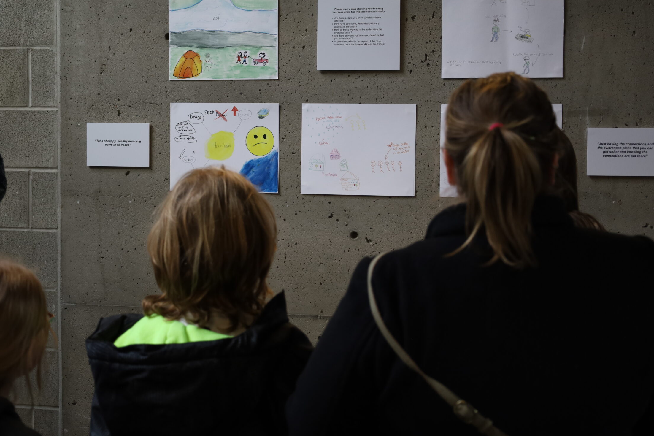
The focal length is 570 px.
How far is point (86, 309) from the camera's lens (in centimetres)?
264

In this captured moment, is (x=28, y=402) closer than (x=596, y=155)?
No

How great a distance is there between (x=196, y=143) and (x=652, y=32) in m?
1.93

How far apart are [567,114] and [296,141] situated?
112 centimetres

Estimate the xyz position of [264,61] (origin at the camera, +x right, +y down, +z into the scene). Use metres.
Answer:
(-0.27, -0.68, 2.47)

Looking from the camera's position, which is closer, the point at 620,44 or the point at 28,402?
the point at 620,44

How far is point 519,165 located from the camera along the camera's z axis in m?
0.95

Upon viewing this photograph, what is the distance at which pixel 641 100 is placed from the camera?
2.29 m

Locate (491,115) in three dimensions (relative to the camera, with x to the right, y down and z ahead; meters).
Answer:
(0.29, -0.18, 0.99)

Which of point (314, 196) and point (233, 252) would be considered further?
point (314, 196)

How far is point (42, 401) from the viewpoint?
2726mm

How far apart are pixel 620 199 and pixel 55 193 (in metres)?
2.48

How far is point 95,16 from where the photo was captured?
258 cm

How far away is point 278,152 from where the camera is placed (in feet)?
8.17

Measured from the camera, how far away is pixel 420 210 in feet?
7.98

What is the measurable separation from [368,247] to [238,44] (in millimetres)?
1042

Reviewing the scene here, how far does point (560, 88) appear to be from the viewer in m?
2.32

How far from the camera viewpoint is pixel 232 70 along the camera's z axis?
249 centimetres

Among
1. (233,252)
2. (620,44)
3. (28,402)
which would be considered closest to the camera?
(233,252)

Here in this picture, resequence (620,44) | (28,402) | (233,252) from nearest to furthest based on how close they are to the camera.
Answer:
1. (233,252)
2. (620,44)
3. (28,402)

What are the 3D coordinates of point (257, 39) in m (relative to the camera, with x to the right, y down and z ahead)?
(-0.30, -0.77, 2.47)

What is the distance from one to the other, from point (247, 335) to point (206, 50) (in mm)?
1707

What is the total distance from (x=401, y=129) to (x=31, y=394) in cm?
172
